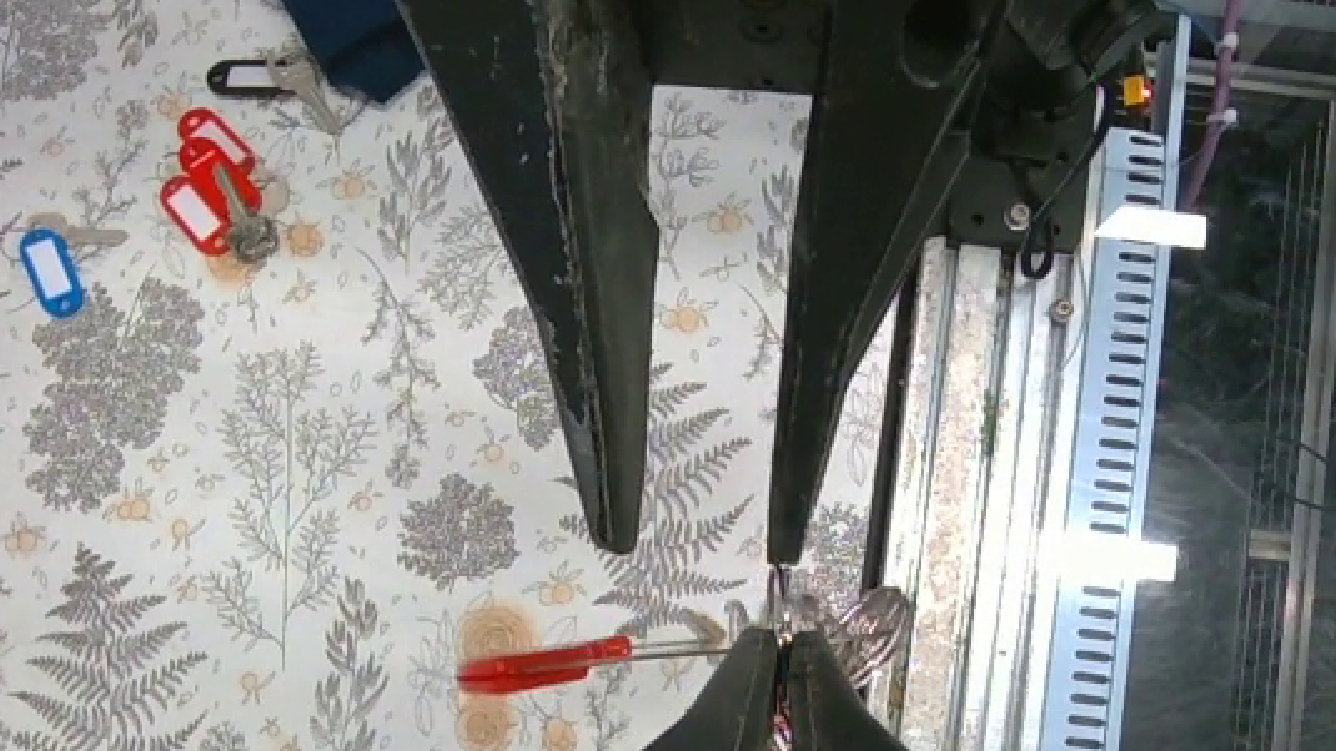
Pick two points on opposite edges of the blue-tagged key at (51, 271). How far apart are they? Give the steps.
Actual size ≈ 5.0 cm
Edges: (36, 228), (67, 314)
Apparent size = √((67 − 36)² + (314 − 228)²) = 91 px
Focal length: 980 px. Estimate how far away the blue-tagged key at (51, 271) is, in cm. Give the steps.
Distance from the camera = focal length × actual size ÷ apparent size = 980 × 5.0 ÷ 91 = 53.8 cm
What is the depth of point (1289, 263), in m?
0.512
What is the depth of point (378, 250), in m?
0.512
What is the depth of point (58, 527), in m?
0.499
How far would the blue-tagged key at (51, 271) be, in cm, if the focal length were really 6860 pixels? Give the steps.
Distance from the camera = focal length × actual size ÷ apparent size = 6860 × 5.0 ÷ 91 = 376.9 cm
